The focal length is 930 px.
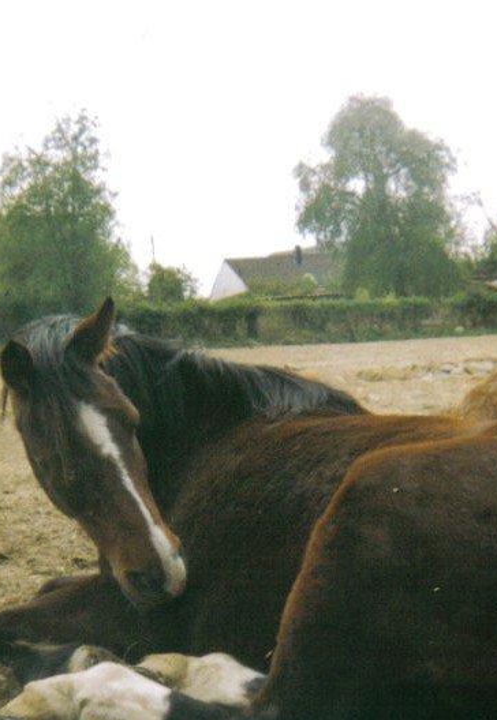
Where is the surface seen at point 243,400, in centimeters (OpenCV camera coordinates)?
(-2, 16, 362)

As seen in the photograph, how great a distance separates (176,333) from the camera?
5.23m

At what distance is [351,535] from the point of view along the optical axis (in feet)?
7.70

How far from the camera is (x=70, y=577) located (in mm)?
3816

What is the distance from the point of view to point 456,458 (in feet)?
7.89

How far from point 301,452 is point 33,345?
1.00m

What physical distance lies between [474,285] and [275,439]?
1504 cm

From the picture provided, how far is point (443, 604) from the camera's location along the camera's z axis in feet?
7.36

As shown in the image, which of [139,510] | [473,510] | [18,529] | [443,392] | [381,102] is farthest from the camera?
[381,102]

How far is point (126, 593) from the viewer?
295 centimetres

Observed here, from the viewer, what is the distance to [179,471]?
3.53m

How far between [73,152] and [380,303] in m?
12.8

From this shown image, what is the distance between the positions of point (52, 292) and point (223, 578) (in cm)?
319

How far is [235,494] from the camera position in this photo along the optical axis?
127 inches

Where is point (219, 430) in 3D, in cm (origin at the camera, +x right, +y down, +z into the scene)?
(-11, 27, 359)

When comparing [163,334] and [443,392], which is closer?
[163,334]

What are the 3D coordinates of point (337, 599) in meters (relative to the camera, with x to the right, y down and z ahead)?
(0.22, 0.60, 2.32)

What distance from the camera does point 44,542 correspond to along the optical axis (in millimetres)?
5209

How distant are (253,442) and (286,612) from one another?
0.99 m

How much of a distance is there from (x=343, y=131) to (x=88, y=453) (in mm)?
10505

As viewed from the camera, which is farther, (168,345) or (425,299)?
(425,299)

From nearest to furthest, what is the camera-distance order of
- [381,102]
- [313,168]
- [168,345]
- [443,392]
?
1. [168,345]
2. [443,392]
3. [381,102]
4. [313,168]

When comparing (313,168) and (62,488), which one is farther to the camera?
(313,168)
